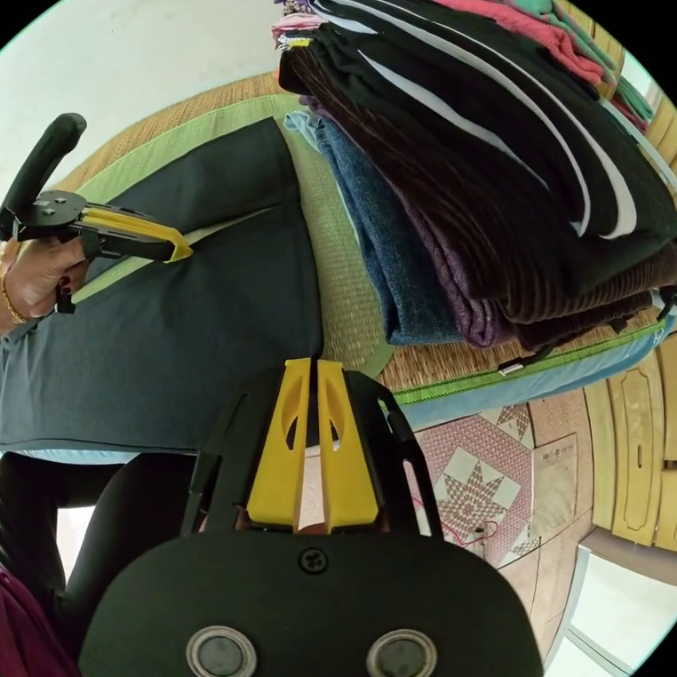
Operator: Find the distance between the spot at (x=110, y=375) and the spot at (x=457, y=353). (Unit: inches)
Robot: 18.9
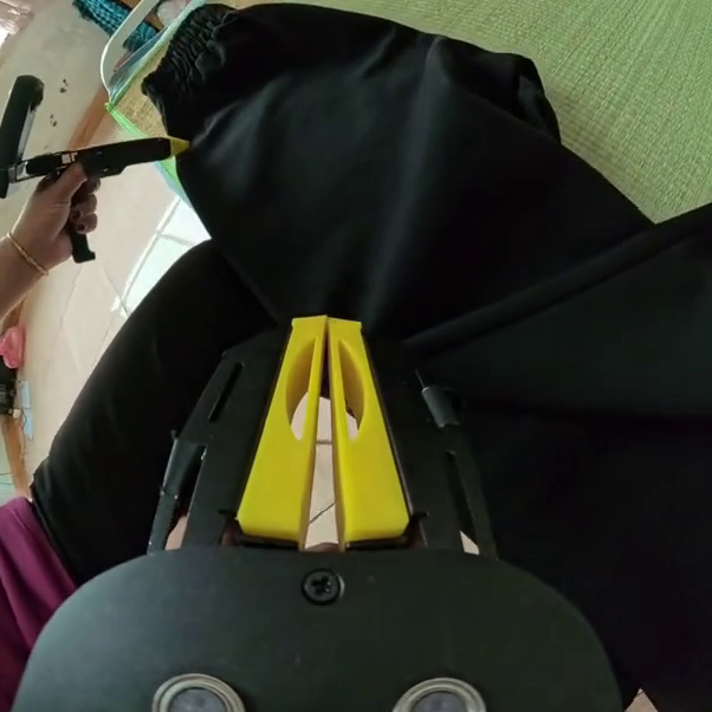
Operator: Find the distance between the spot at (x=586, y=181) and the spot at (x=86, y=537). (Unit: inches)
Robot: 18.8
